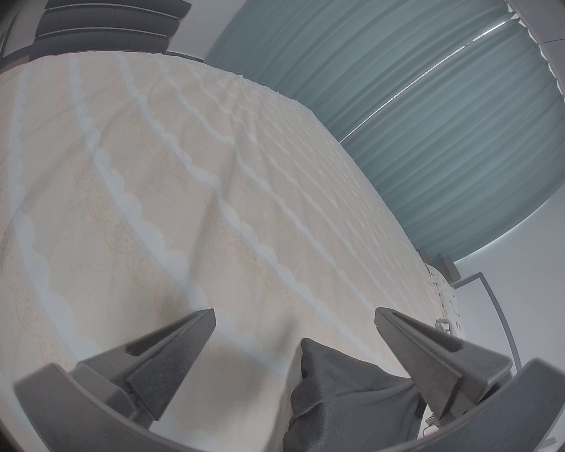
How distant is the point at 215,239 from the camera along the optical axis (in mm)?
139

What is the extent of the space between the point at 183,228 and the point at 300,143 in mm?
401

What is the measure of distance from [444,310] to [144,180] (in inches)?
58.02

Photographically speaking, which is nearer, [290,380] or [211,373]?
[211,373]

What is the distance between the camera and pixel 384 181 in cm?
132.3

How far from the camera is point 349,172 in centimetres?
69.8

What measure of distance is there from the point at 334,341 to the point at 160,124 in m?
0.31

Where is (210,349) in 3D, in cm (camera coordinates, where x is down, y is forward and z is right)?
(7.9, 9.3, -4.7)

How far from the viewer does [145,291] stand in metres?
0.09

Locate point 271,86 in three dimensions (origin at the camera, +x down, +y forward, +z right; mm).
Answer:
(-1241, 1293, -115)

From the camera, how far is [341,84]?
108.6 cm

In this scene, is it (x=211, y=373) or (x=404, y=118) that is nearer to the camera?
(x=211, y=373)

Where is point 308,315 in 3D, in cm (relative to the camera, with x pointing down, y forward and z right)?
(9.1, 16.2, 2.5)

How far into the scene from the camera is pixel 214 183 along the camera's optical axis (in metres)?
0.17

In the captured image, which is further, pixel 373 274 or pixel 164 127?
pixel 373 274

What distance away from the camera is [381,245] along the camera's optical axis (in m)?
0.46

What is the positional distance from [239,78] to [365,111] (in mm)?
1136

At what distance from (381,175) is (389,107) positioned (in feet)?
1.85

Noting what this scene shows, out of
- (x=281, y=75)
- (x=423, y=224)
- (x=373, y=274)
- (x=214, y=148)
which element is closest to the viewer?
(x=214, y=148)

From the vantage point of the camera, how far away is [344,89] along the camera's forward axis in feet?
3.59

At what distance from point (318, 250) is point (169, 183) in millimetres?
190

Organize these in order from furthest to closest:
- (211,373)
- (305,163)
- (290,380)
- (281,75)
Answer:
(281,75) > (305,163) > (290,380) > (211,373)

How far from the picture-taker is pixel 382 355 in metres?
0.21
